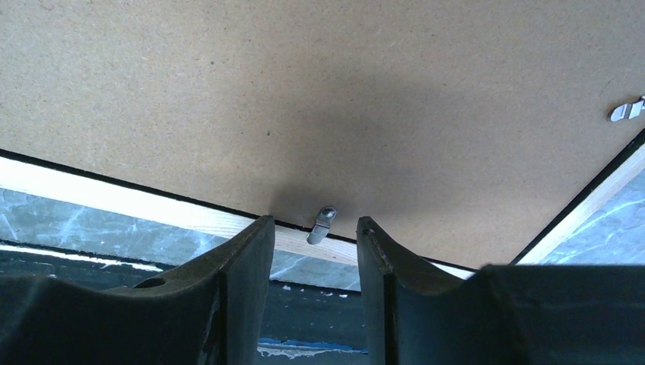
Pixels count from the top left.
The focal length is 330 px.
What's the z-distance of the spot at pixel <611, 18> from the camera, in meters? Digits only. 0.126
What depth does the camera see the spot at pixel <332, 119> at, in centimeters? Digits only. 14.1
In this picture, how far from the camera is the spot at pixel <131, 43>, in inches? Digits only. 4.6
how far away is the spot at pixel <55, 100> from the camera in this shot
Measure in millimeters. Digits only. 126
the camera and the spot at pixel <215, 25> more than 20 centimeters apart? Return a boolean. false
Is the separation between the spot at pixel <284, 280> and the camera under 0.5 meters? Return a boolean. true
